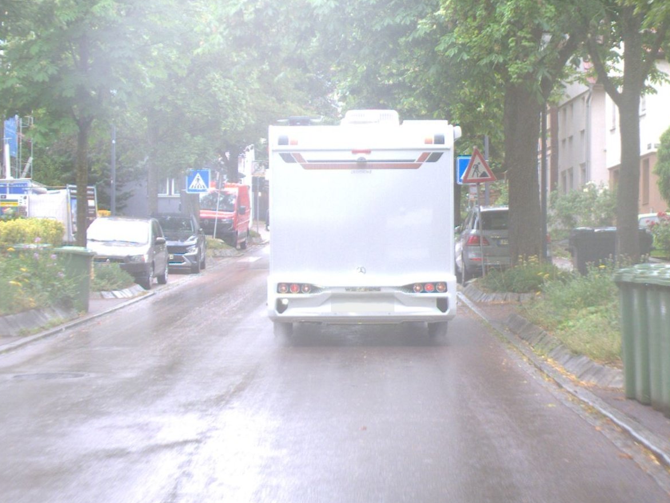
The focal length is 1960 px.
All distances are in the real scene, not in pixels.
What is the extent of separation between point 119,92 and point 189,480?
1118 inches

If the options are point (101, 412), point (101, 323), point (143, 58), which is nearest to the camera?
point (101, 412)

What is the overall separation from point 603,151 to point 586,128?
180 inches

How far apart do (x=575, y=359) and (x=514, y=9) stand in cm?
841

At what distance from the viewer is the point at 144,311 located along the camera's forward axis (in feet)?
104

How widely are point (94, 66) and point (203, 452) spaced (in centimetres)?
2666

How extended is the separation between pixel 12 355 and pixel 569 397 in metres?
8.00

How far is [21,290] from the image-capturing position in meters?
26.3

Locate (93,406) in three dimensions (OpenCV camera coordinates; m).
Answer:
(-1.93, 1.23, 15.73)

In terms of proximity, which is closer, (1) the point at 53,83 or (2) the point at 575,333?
(2) the point at 575,333

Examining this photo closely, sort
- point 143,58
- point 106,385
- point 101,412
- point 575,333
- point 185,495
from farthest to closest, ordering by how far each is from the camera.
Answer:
point 143,58 → point 575,333 → point 106,385 → point 101,412 → point 185,495

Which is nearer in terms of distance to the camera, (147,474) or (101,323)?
(147,474)

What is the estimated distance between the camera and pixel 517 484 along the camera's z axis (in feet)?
35.9

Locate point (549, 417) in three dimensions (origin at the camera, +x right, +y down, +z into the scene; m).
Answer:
(1.58, 1.22, 14.43)

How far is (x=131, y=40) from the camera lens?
3759 centimetres

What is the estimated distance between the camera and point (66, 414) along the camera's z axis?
15321mm

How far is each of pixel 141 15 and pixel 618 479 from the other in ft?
98.0

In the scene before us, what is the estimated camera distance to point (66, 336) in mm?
25759

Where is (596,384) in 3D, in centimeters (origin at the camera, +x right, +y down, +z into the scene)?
(231, 117, 1726)

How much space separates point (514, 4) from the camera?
3079 cm

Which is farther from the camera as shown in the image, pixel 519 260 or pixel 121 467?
pixel 519 260

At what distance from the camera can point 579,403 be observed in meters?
16.0

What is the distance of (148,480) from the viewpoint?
11.5 metres
